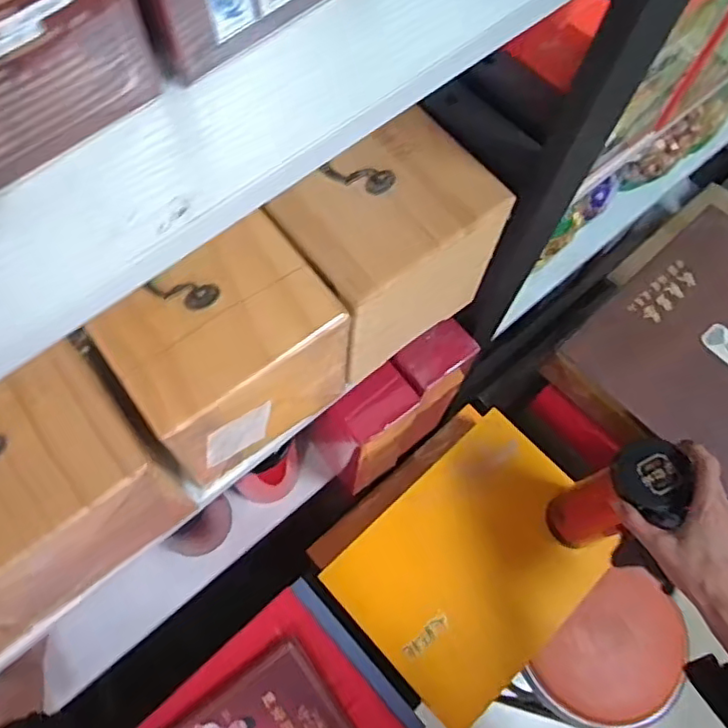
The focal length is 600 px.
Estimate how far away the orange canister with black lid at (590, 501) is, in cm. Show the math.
Edges: (548, 505), (694, 477)
Physical size ≈ 17.5 cm
Apparent size = √((694 - 548)² + (505 - 477)²) = 149 px
Distance = focal length × physical size / apparent size = 600 × 17.5 / 149 = 70.5 cm
